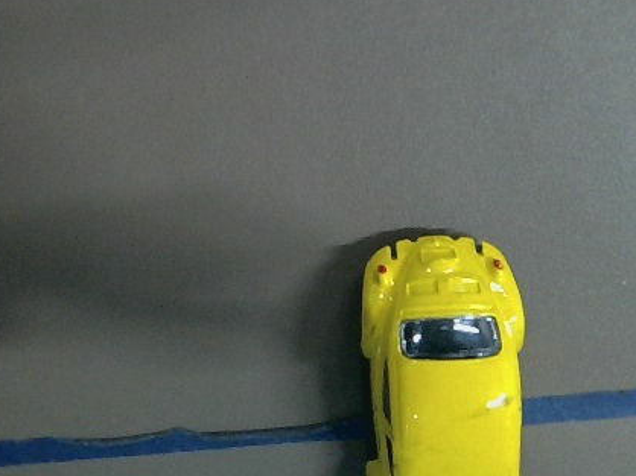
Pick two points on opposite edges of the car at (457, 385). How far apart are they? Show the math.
Real span ≈ 4.0 cm
Opposite edges: (372, 387), (519, 385)
Span in pixels = √((519 − 372)² + (387 − 385)²) = 147 px
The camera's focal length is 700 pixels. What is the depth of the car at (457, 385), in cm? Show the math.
Depth = focal length × real span / span in pixels = 700 × 4.0 / 147 = 19.0 cm
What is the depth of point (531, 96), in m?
0.206
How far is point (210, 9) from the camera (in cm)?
20.8
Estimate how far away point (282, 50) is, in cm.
20.9
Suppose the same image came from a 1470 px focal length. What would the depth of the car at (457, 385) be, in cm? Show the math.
Depth = focal length × real span / span in pixels = 1470 × 4.0 / 147 = 40.0 cm
